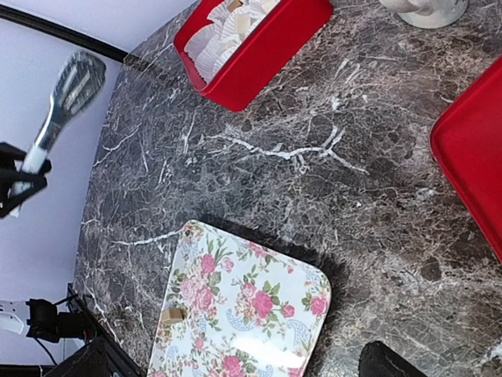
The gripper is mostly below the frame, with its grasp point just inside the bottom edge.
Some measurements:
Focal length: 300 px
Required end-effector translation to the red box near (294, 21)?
0.063 m to the right, 0.151 m up and 0.267 m forward.

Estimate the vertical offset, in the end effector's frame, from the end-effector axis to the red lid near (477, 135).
0.067 m up.

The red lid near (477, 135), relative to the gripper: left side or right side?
Right.

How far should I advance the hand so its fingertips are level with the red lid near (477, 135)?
Approximately 0.106 m.

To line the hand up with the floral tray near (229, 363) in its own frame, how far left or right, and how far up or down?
0.004 m to the left and 0.181 m down.

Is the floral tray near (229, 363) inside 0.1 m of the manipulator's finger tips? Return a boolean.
False

